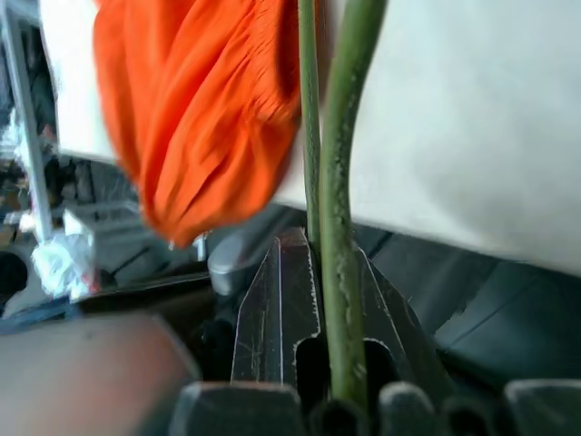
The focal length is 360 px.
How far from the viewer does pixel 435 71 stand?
0.453 feet

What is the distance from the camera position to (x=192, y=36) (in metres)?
0.21

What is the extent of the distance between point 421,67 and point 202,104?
114 millimetres

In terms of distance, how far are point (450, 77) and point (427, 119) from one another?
1.7cm

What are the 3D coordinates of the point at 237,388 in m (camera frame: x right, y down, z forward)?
(-0.007, 0.023, 0.048)

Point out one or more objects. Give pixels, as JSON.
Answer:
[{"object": "wire", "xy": [340, 182]}]

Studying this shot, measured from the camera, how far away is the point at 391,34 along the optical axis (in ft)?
0.49

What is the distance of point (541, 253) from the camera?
12.0cm

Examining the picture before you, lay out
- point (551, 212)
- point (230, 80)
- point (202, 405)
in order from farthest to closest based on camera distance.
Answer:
1. point (230, 80)
2. point (551, 212)
3. point (202, 405)

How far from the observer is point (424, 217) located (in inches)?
5.91

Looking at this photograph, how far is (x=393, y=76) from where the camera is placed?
151 millimetres

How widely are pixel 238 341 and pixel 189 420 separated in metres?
0.02

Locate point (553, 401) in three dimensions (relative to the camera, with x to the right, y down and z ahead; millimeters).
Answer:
(35, 24, 47)

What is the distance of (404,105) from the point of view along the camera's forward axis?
0.15m

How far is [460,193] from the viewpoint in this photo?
0.454ft

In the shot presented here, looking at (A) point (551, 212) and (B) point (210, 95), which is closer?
(A) point (551, 212)

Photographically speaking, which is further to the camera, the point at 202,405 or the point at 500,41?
the point at 500,41

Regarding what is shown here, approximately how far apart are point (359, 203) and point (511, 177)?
0.215 feet
